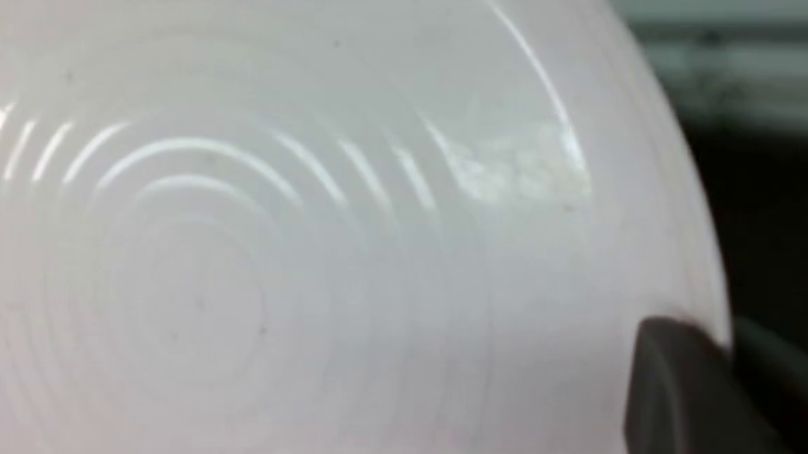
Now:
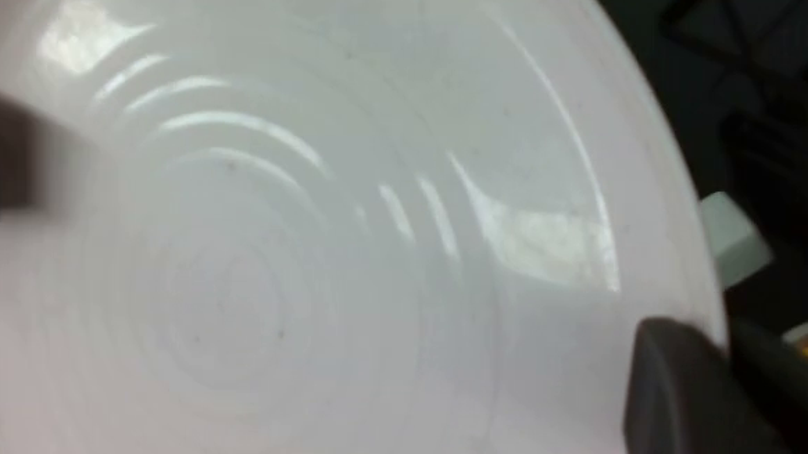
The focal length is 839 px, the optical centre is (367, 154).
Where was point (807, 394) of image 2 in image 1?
on the gripper
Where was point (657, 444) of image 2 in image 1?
on the gripper
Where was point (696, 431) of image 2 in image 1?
on the gripper
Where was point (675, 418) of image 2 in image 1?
on the gripper
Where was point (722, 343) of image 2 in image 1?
on the gripper
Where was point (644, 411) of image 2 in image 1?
on the gripper
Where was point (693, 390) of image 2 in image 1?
on the gripper
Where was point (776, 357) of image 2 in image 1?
on the gripper
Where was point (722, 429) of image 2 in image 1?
on the gripper
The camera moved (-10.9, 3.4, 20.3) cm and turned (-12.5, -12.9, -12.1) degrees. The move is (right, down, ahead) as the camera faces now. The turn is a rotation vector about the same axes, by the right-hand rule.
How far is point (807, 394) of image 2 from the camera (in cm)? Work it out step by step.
In image 1: it moves with the camera, so can't triangulate
Depth by eye ~ 9.4 cm
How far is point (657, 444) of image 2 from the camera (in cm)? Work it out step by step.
In image 1: it moves with the camera, so can't triangulate
Depth by eye ~ 10.2 cm
